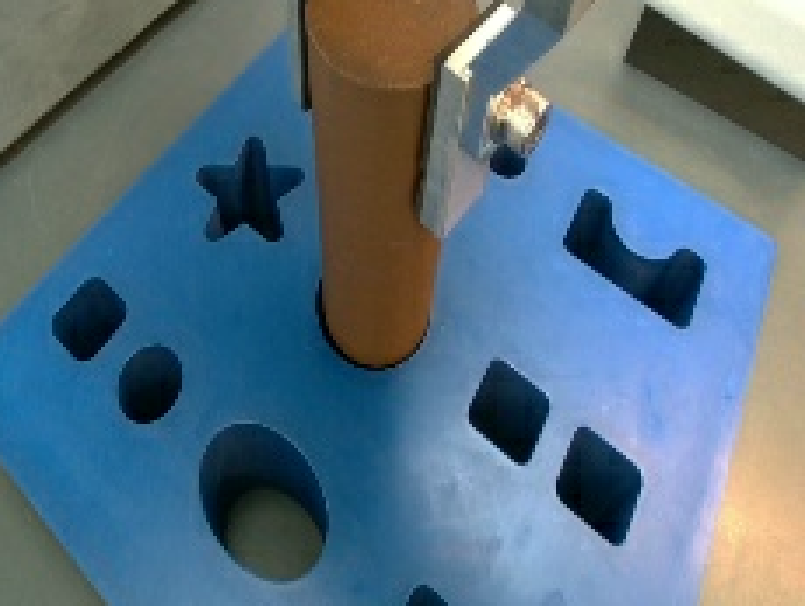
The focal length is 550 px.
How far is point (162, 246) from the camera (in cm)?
21.8
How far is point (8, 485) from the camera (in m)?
0.224
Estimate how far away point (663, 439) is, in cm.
18.4
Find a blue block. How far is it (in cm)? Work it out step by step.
Position in the image: (537, 492)
Opposite edges: (14, 315), (723, 477)
Span in the image = √((723 − 14)² + (477 − 315)²) = 727 px
Real span ≈ 25.2 cm
Distance from the camera = focal length × real span / span in the image = 550 × 25.2 / 727 = 19.1 cm
